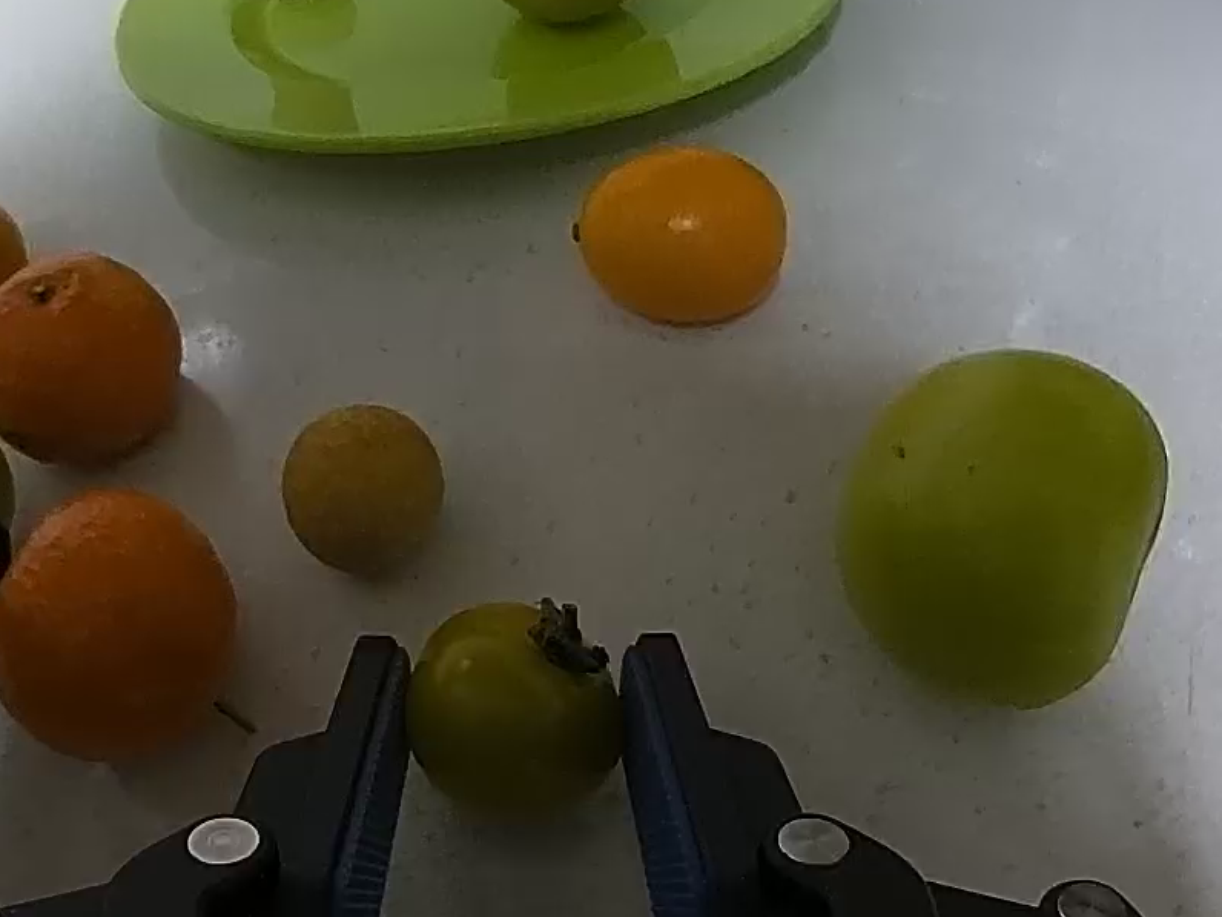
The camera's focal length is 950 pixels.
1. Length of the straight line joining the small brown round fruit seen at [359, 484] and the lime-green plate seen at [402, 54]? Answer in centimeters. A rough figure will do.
15 centimeters
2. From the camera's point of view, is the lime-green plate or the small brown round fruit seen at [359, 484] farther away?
The lime-green plate
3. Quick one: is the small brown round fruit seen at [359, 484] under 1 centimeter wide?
Nope
